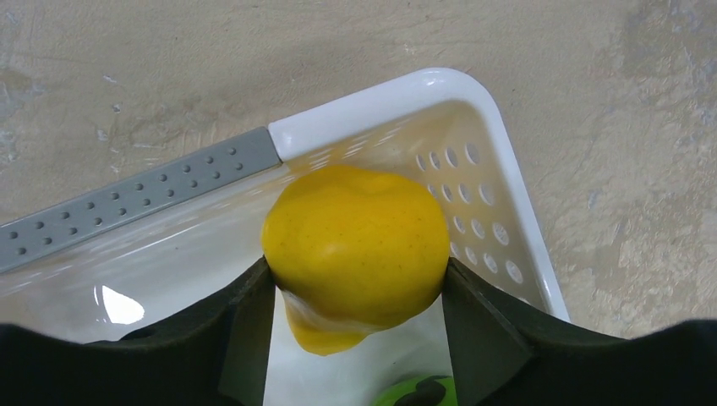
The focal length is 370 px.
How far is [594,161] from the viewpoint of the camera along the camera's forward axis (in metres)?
0.212

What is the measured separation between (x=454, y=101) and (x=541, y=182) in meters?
0.126

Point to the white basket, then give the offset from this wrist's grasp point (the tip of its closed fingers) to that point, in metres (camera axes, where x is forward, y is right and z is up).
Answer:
(407, 85), offset (-0.046, 0.014, 0.060)

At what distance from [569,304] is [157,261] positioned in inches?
8.85

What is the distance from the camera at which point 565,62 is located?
0.204 m

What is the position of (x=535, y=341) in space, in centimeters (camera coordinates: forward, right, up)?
(6.8, 3.2, -2.5)

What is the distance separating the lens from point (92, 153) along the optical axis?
16.5cm

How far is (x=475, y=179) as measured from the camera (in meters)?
0.126

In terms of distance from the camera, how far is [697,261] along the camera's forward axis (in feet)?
0.751

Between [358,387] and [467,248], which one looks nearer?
[467,248]

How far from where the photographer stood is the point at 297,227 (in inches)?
4.74

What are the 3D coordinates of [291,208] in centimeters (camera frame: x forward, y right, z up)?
(12.5, -2.5, 0.0)

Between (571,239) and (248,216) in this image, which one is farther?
(571,239)

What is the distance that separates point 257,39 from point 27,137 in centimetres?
11.0

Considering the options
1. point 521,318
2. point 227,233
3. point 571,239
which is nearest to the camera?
point 521,318

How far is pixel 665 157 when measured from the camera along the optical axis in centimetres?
22.0

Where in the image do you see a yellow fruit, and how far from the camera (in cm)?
(355,241), 11.5 cm

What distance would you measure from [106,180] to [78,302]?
0.188 ft

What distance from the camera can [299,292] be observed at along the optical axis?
0.122 m
